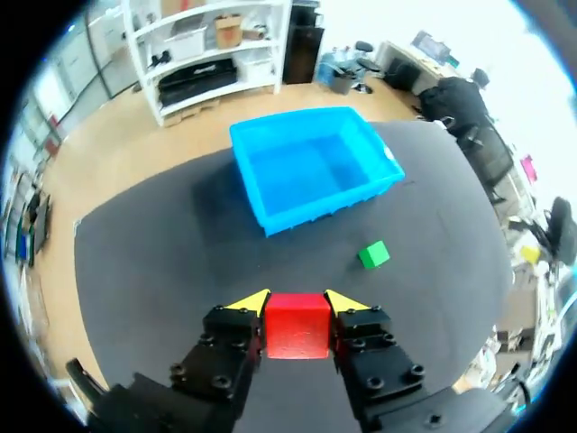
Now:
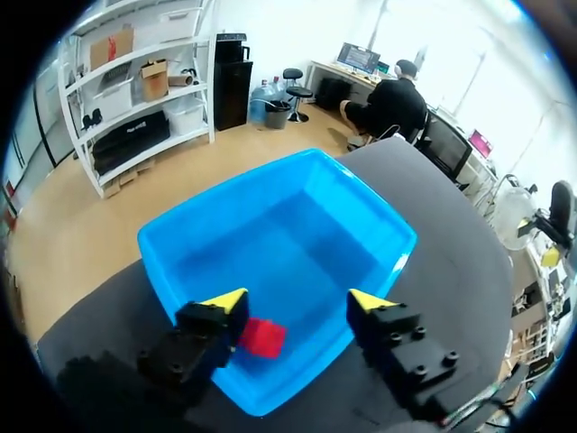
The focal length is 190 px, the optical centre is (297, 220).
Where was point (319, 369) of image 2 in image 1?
[308, 211]
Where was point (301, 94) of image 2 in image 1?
[369, 67]
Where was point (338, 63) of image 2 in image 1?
[411, 47]
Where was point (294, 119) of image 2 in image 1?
[359, 89]
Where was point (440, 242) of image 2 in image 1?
[440, 210]
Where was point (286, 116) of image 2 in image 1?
[351, 84]
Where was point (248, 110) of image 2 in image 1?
[315, 71]
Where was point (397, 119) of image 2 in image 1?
[454, 114]
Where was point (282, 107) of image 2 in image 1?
[349, 75]
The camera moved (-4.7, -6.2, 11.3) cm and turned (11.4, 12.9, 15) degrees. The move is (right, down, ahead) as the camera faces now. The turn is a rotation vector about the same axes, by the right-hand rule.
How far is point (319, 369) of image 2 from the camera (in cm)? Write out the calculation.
In image 1: (308, 211)
Lens distortion: too large to triangulate
Depth by eye ≈ 9.4 cm
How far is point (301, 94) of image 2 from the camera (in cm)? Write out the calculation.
In image 1: (369, 67)
Lens distortion: too large to triangulate
Depth by eye ≈ 164.4 cm
